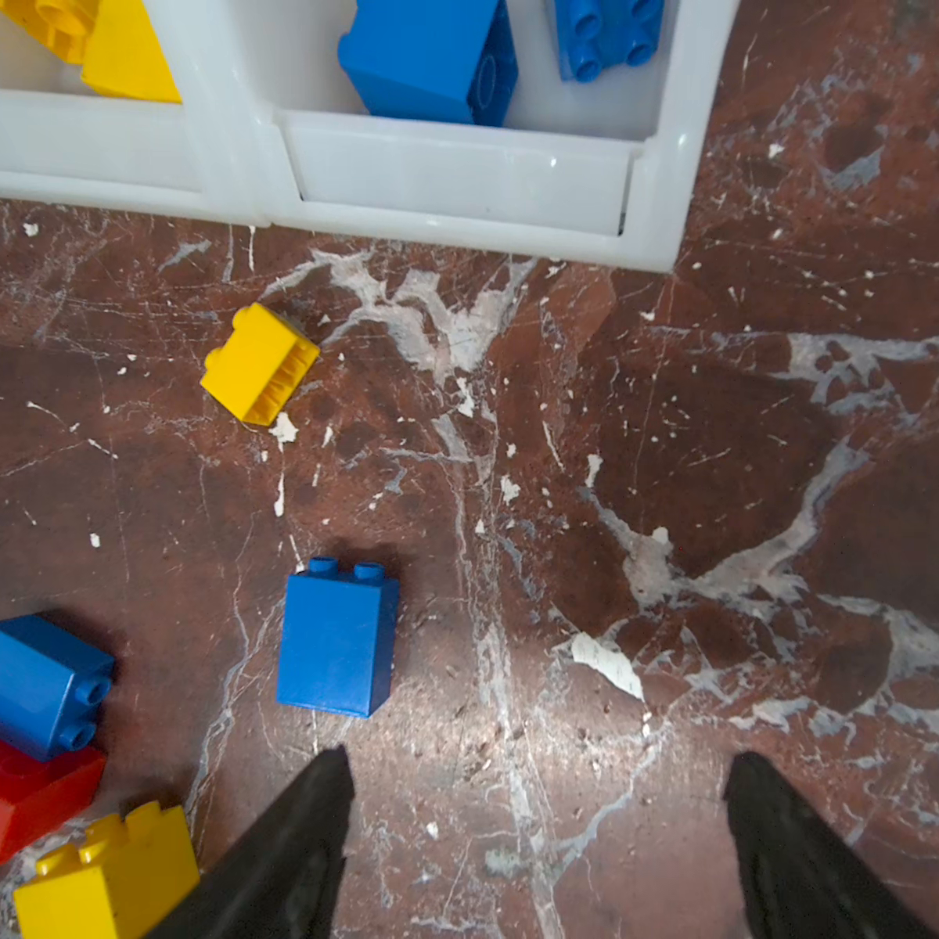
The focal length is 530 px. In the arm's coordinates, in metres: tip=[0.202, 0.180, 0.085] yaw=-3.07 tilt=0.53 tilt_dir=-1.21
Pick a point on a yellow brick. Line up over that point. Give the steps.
Yellow brick: at (256, 369)
Spot straight below the gripper: (567, 647)
Gap right in the image ≈ -0.098 m
Gap up in the image ≈ 0.085 m
Image right, in the arm's axes = (cos(yaw), sin(yaw)) = (cos(-3.07), sin(-3.07)) = (-0.997, -0.072)
Image up, in the arm's axes = (-sin(yaw), cos(yaw)) = (0.072, -0.997)
Move = gap right × image right + gap up × image up = -0.098 × (-0.997, -0.072) + 0.085 × (0.072, -0.997) = (0.104, -0.078) m
New position = tip + move = (0.202, 0.180) + (0.104, -0.078) = (0.306, 0.102) m
Distance to move = √(0.104² + (-0.078)²) = 0.130 m
Already lined up (within 0.02 m)? 0.130 ≥ 0.02, so no
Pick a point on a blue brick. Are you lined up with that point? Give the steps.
Blue brick: at (37, 686)
Spot straight below the gripper: (567, 647)
Gap right in the image ≈ -0.178 m
Gap up in the image ≈ -0.012 m
Image right, in the arm's axes = (cos(yaw), sin(yaw)) = (cos(-3.07), sin(-3.07)) = (-0.997, -0.072)
Image up, in the arm's axes = (-sin(yaw), cos(yaw)) = (0.072, -0.997)
Move = gap right × image right + gap up × image up = -0.178 × (-0.997, -0.072) + (-0.012) × (0.072, -0.997) = (0.177, 0.025) m
New position = tip + move = (0.202, 0.180) + (0.177, 0.025) = (0.379, 0.205) m
Distance to move = √(0.177² + 0.025²) = 0.179 m
Lined up (within 0.02 m)? 0.179 ≥ 0.02, so no
